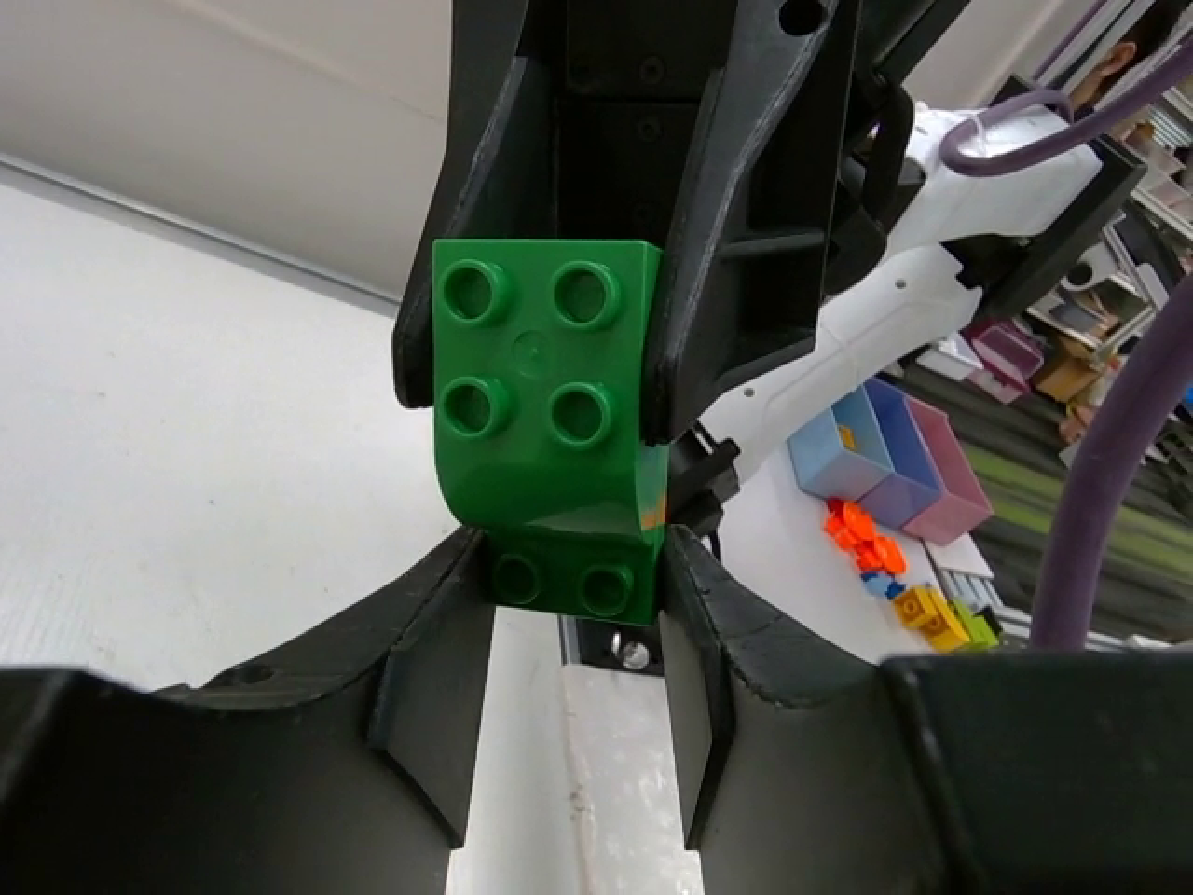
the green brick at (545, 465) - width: 3.1 cm
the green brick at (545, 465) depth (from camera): 10.9 cm
